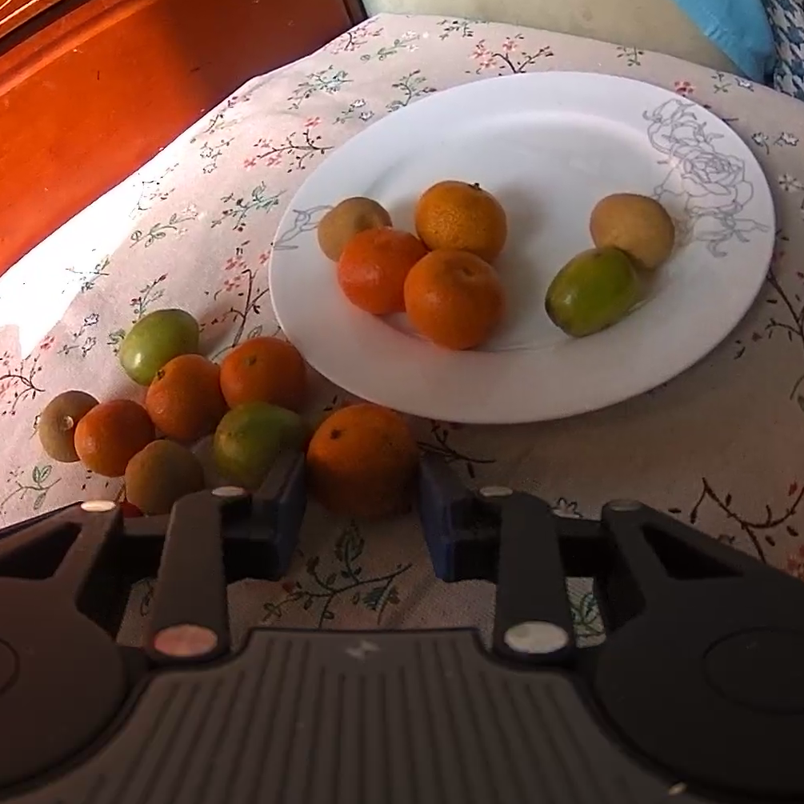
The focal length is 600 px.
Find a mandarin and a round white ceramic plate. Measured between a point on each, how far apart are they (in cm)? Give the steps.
Mandarin: pixel (454, 298), depth ≈ 18.0 cm
Round white ceramic plate: pixel (548, 143), depth ≈ 25.6 cm
Gap in the image plane ≈ 9.5 cm
Depth gap = 25.6 − 18.0 = 7.6 cm
Distance = √(gap in the image plane² + depth gap²) = √(9.5² + 7.6²) = 12.2 cm
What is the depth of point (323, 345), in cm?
20.6
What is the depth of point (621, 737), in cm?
4.1
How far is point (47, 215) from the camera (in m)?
0.381
